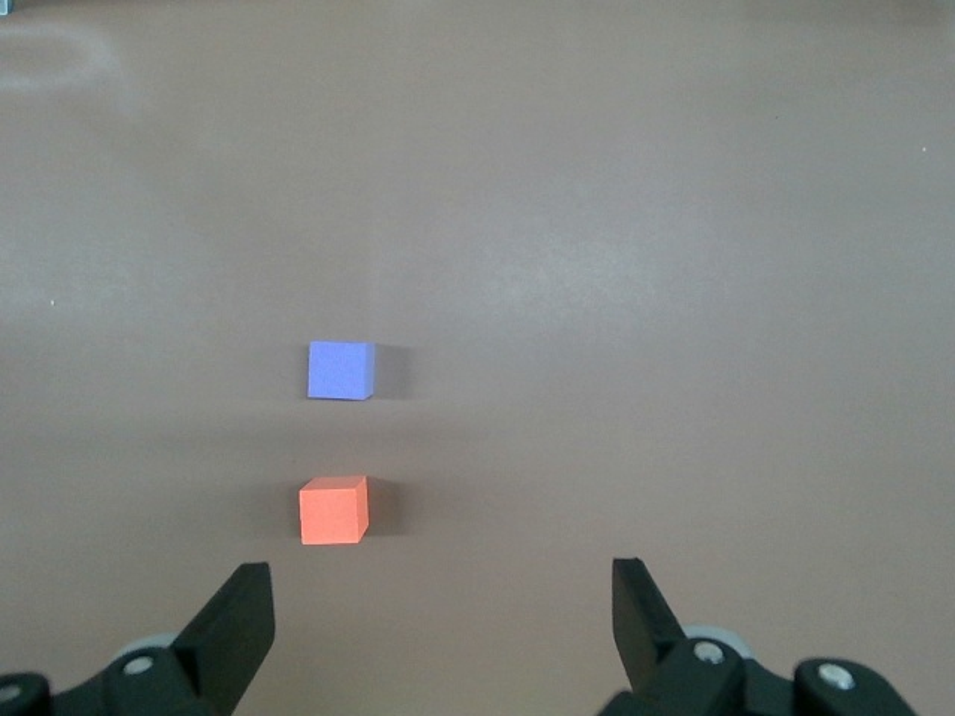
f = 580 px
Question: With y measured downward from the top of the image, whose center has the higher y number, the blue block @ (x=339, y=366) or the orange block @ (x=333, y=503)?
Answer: The orange block

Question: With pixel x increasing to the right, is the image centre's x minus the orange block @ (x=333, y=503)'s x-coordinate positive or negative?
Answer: Positive

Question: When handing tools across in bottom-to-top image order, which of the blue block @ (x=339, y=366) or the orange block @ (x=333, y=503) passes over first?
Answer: The orange block

